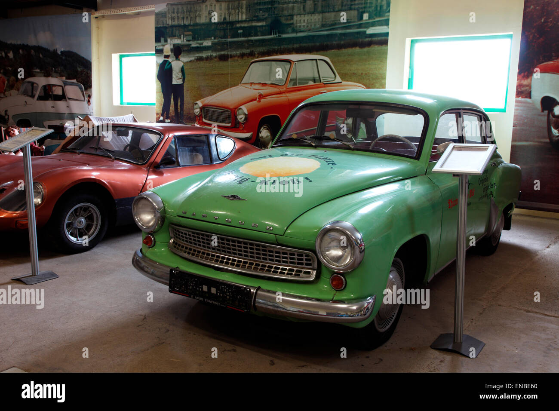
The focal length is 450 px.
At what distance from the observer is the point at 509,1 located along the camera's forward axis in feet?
22.2

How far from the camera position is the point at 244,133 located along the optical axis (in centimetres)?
753

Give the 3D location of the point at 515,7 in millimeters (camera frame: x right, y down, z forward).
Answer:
(3507, -2944, 6758)

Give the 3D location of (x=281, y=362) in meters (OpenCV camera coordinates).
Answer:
(0.01, 0.91, 2.62)

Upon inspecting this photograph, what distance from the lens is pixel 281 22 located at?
8414mm

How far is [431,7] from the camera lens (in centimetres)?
732

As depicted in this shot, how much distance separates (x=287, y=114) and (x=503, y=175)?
4101mm

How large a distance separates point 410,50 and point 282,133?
4.67 m

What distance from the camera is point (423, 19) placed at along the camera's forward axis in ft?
24.3

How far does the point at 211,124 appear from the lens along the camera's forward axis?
8359 mm

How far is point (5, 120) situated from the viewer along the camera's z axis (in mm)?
11234

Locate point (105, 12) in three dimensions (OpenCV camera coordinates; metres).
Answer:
(-4.18, -4.63, 10.91)

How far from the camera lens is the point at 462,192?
2.66m

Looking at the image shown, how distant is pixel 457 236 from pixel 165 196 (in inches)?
74.3

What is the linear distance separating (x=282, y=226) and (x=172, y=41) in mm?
8567

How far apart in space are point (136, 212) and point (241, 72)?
6.32 m

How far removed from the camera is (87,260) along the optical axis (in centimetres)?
440

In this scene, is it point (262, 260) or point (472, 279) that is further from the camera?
point (472, 279)

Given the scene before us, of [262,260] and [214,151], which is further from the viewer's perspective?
[214,151]

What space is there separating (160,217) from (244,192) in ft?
2.01
